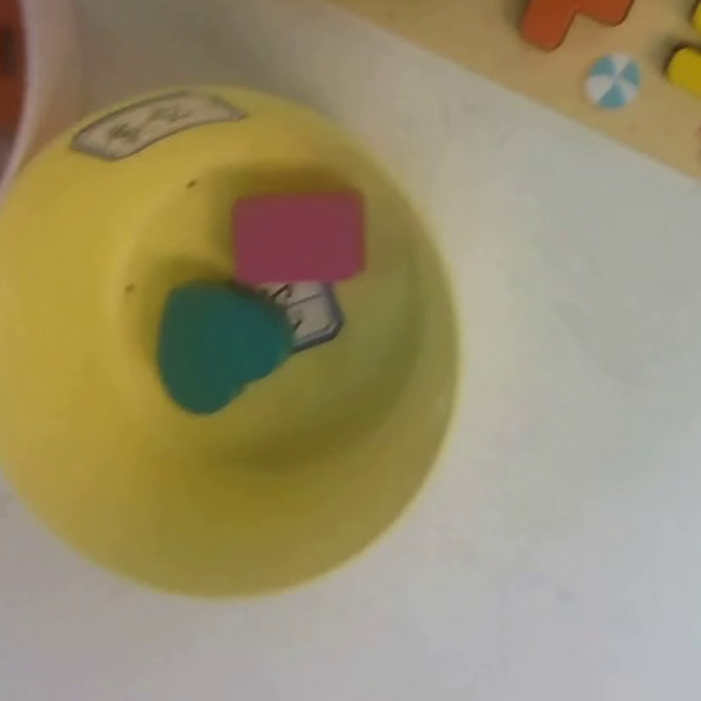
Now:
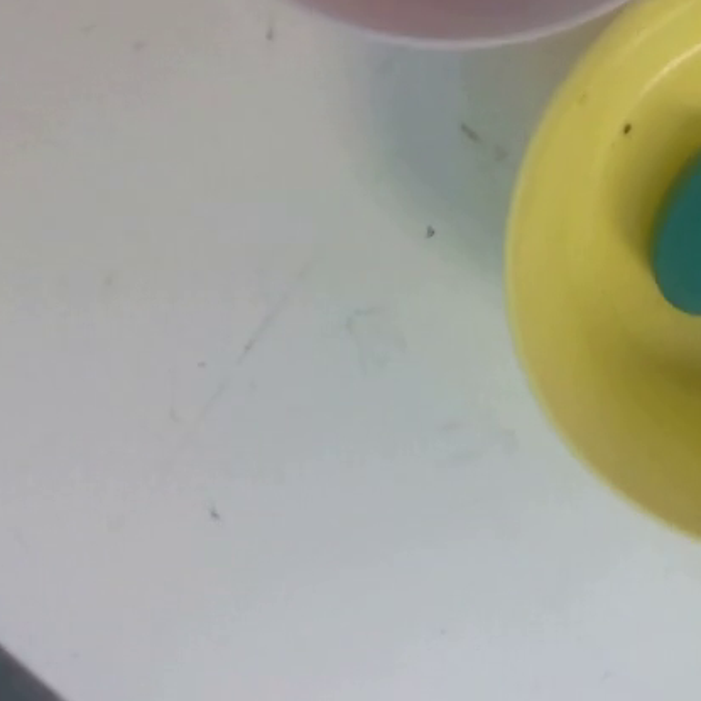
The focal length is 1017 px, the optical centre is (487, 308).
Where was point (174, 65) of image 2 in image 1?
out of view
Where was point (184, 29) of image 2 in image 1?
out of view
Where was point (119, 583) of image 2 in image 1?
out of view
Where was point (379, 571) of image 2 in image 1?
[139, 676]
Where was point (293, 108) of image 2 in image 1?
out of view
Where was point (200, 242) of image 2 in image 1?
out of view
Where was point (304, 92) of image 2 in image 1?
out of view
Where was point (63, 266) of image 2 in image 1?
out of view
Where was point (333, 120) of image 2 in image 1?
out of view
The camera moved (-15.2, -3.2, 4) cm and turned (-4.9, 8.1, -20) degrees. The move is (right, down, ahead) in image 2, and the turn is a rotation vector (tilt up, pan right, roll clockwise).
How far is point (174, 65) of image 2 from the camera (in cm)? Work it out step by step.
Match in image 1: out of view, so can't triangulate
Depth ≈ 23.3 cm
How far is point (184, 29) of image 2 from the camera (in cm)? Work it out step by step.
Match in image 1: out of view, so can't triangulate
Depth ≈ 23.1 cm
